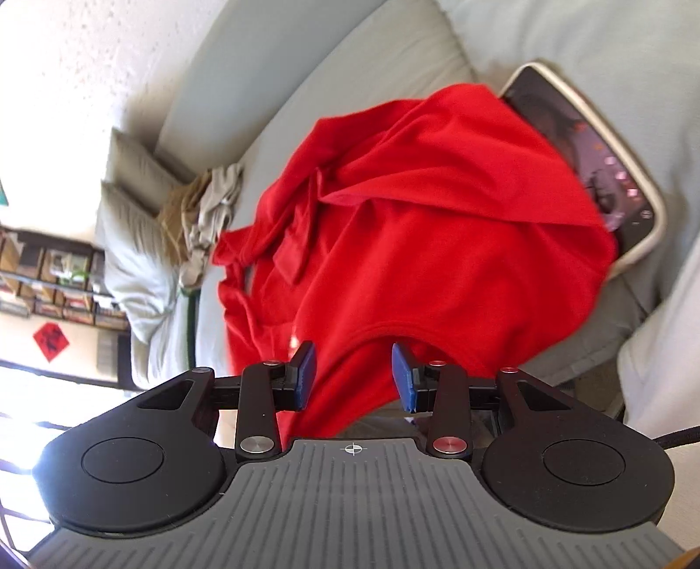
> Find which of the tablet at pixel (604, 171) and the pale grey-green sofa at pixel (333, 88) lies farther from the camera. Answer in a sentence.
Between the tablet at pixel (604, 171) and the pale grey-green sofa at pixel (333, 88), the greater distance from the camera belongs to the pale grey-green sofa.
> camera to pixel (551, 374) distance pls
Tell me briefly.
The distance from the camera to pixel (551, 374) is 20.7 cm.
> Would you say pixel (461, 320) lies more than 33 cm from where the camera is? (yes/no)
no
